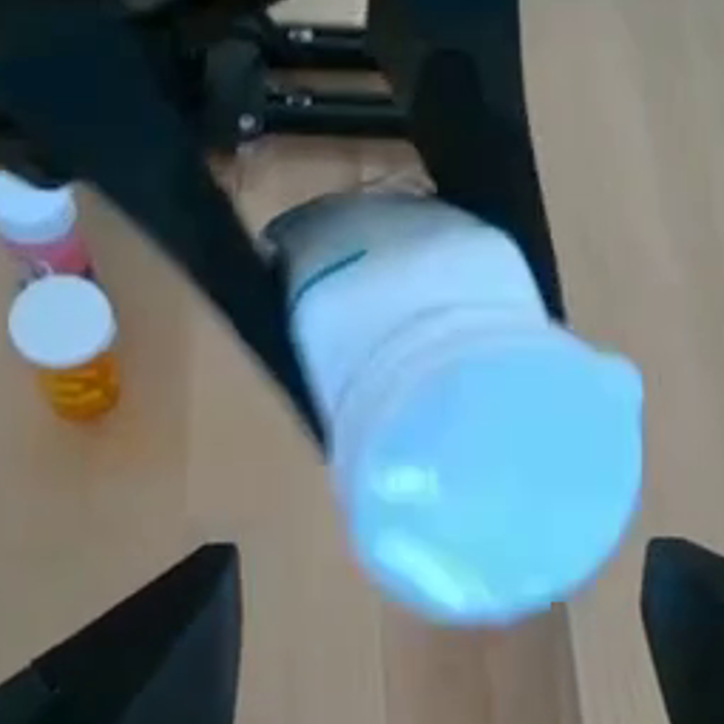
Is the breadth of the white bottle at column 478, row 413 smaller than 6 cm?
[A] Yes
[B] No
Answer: A
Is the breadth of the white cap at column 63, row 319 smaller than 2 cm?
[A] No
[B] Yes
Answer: A
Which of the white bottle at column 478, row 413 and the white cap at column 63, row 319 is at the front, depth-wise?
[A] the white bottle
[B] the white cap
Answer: A
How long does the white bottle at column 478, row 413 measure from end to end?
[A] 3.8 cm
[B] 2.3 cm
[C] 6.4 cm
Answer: C
